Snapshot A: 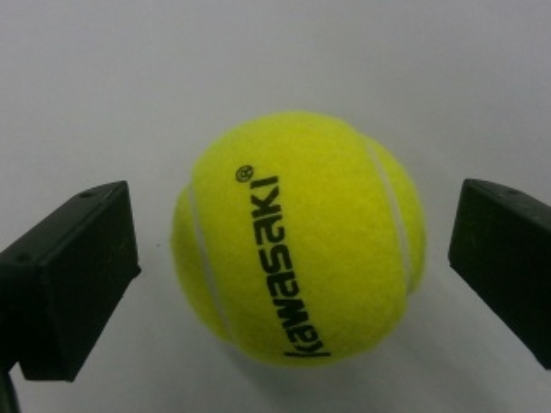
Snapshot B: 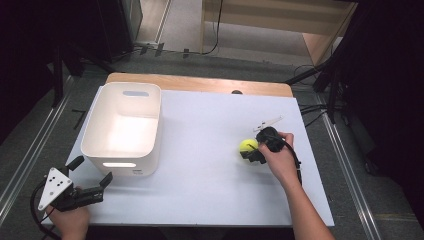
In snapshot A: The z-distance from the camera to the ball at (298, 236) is 3.0 inches.
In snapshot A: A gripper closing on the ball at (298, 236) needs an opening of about 2.2 inches.
